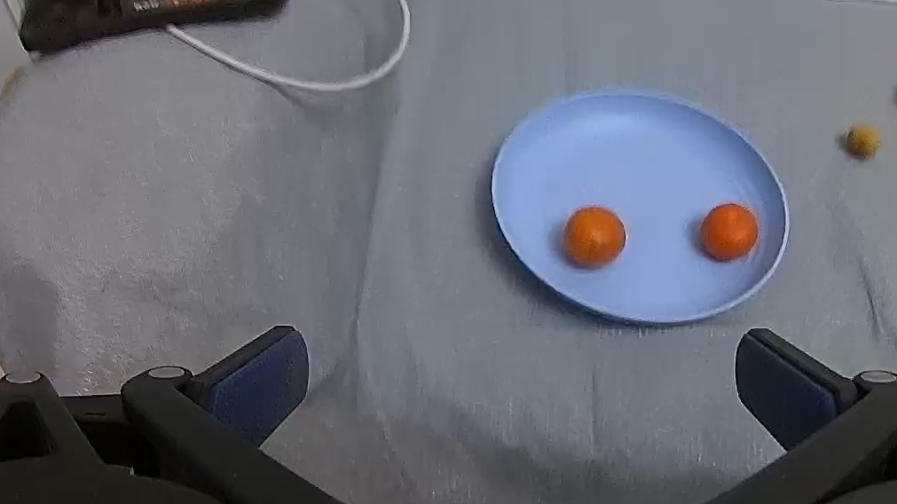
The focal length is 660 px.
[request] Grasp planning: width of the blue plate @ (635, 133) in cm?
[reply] Approximately 20.0 centimetres.
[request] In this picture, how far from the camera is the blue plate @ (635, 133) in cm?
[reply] Approximately 48.8 centimetres.
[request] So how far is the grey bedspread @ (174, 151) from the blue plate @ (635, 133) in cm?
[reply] Approximately 32.5 centimetres.
